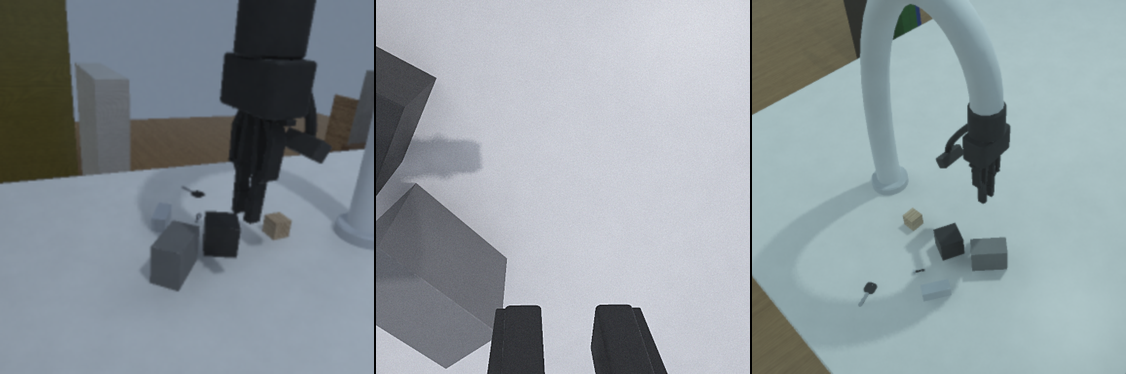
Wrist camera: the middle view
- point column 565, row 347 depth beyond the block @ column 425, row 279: 112mm.
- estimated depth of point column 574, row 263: 221mm.
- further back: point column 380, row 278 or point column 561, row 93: Point column 561, row 93.
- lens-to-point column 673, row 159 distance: 192mm.
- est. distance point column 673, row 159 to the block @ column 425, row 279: 136mm.
